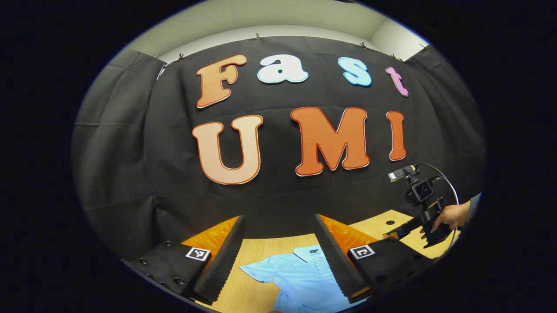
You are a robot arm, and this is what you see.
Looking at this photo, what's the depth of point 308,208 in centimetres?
about 61.6 cm
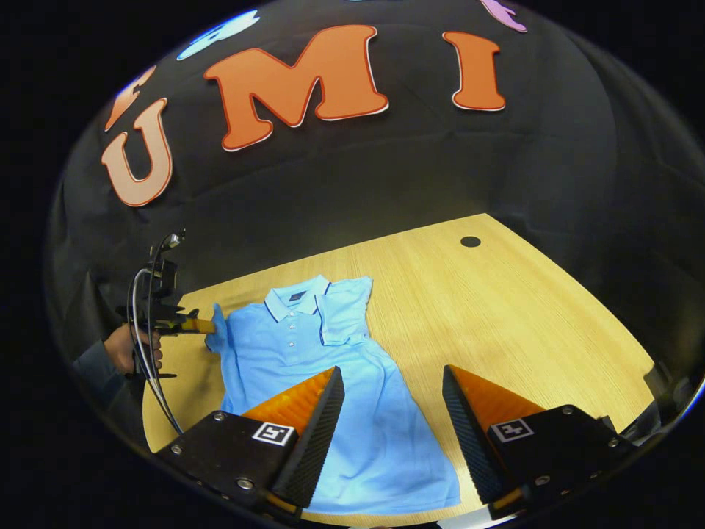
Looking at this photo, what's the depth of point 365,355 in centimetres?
about 33.2 cm
